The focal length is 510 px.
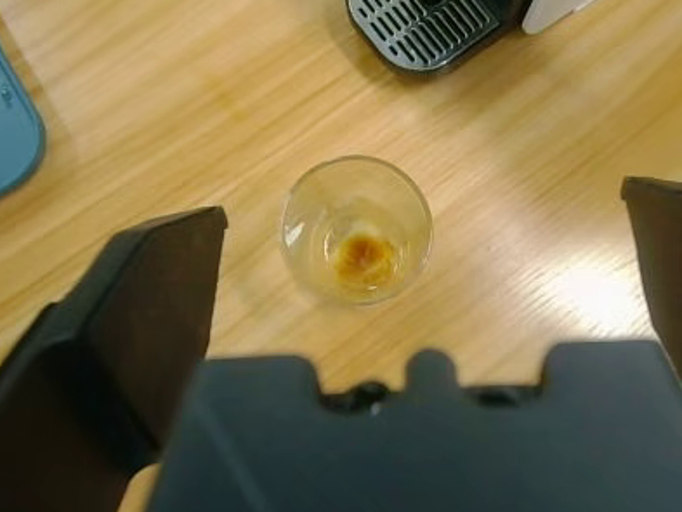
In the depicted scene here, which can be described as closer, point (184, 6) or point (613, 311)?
point (613, 311)

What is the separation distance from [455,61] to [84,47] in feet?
0.77

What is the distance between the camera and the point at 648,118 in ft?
1.07

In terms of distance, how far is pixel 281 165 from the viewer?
13.10 inches

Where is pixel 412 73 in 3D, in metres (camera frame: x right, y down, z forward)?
(0.045, -0.115, 0.319)

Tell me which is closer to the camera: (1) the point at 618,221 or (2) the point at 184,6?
(1) the point at 618,221

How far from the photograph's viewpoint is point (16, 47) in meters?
0.35

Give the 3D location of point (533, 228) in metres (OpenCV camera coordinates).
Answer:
(0.124, -0.018, 0.319)

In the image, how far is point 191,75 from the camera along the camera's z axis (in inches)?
13.53

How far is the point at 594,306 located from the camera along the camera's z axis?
31.0 centimetres

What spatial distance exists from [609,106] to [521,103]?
0.203 feet

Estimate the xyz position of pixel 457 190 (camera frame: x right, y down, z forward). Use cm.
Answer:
(7.5, -4.3, 32.6)

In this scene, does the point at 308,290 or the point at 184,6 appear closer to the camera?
the point at 308,290

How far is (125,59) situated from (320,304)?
0.20m

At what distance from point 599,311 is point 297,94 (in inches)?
9.42

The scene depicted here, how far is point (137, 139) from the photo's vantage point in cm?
33.9

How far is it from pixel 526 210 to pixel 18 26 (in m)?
0.34

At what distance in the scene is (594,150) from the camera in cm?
32.4

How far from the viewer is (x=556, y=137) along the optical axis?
32.7cm

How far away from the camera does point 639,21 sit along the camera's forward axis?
335mm

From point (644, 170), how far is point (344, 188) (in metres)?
0.20
